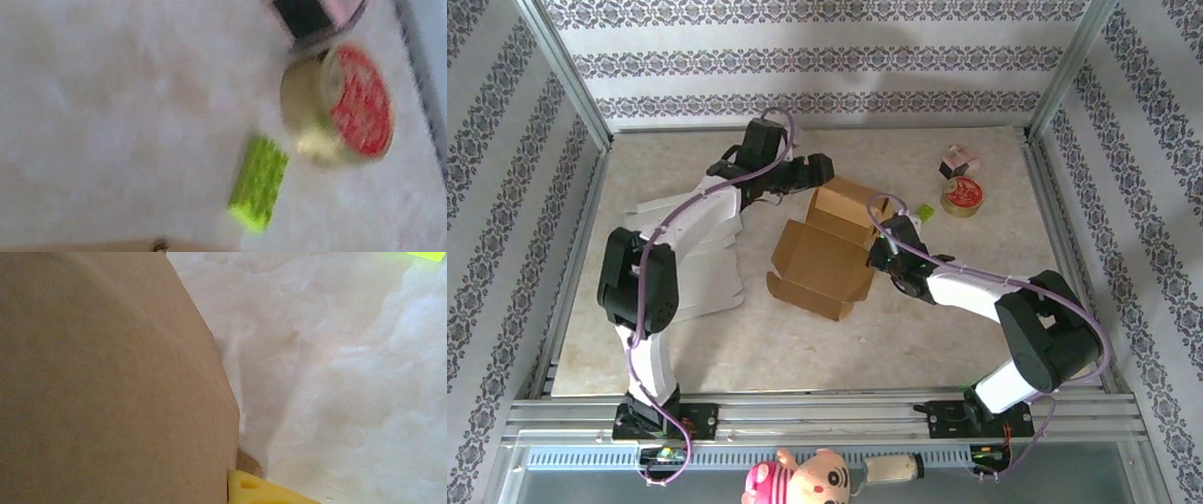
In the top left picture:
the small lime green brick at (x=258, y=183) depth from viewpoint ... 15 inches
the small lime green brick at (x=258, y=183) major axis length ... 3 inches
